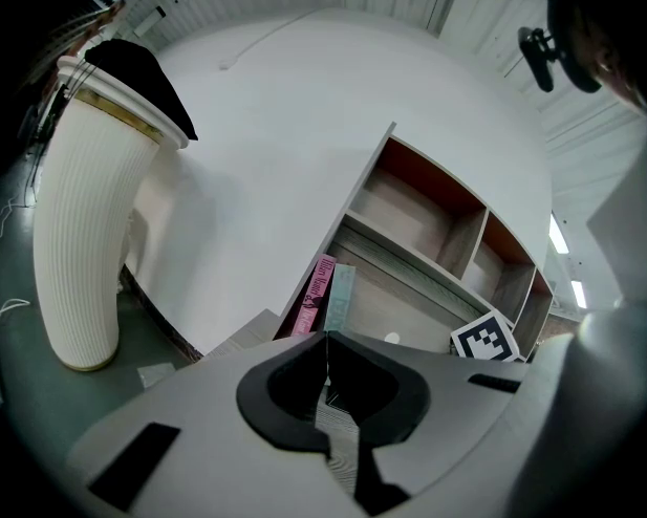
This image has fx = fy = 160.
The Euclidean distance from the surface at (x=427, y=198) to the surface at (x=279, y=194) measures 44.9 cm.
A string stretched from the surface at (x=209, y=220) to the surface at (x=247, y=194) would measure 16.9 cm.
By my estimate, the surface at (x=247, y=194) is 45.0 cm from the camera.
